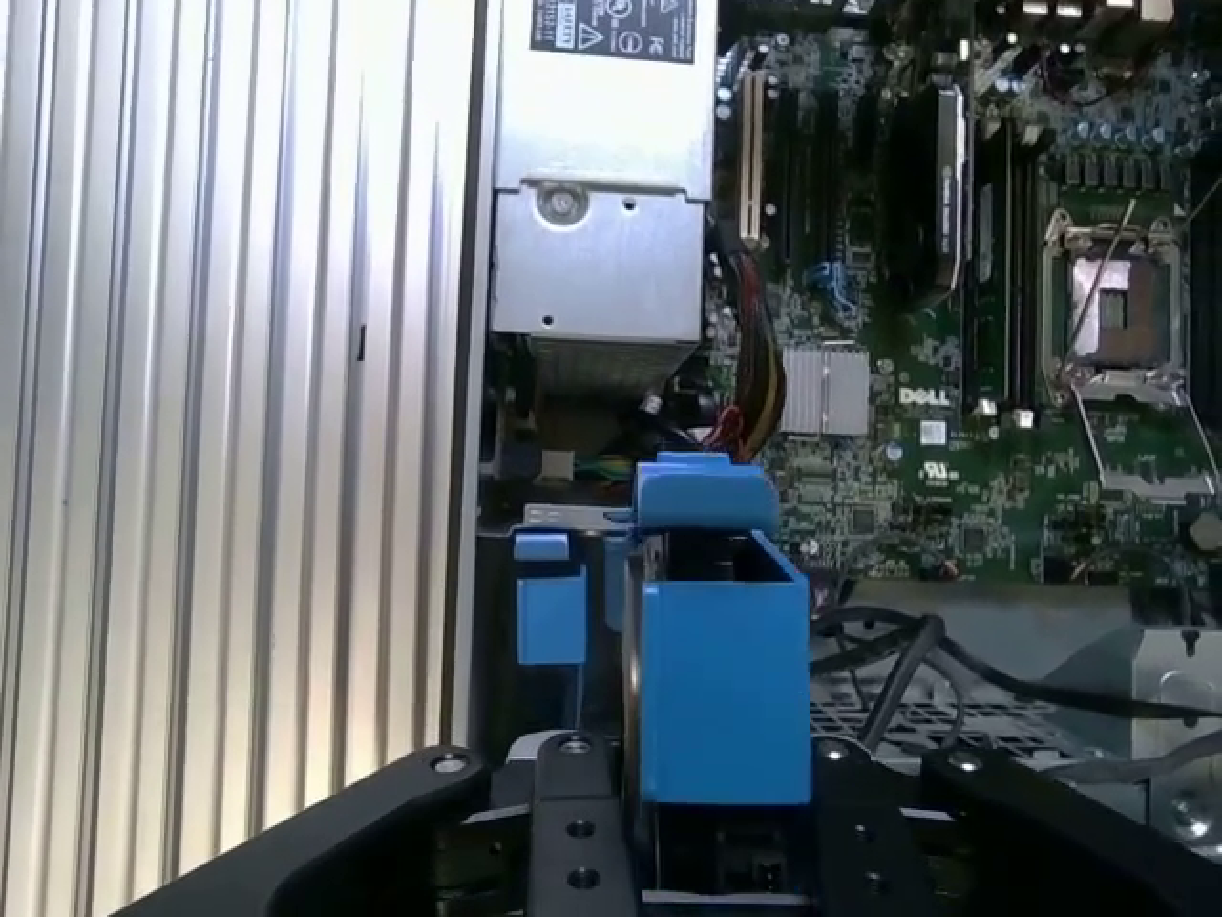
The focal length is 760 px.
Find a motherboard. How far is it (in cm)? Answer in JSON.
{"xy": [990, 421], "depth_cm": 38.7}
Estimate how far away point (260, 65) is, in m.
0.38
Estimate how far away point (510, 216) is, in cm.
22.6
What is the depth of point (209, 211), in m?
0.37
